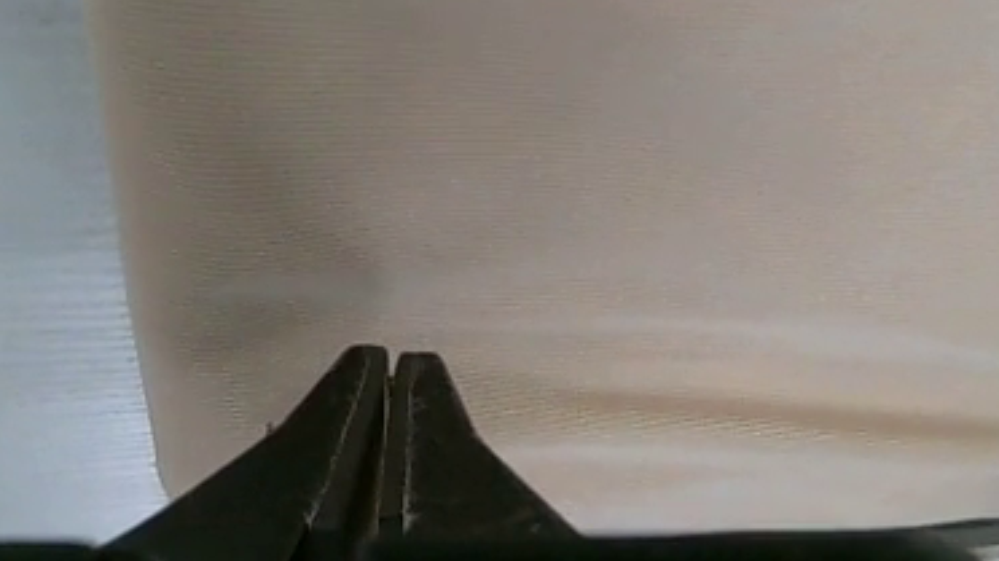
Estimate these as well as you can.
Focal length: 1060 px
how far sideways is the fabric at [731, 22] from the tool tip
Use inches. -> Should be 2.0 inches to the right.
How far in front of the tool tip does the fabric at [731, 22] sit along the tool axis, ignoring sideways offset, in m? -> 0.046 metres forward.
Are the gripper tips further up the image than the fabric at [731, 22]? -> No.
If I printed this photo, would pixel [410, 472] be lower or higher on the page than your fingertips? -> Pixel [410, 472] is lower in the photo.
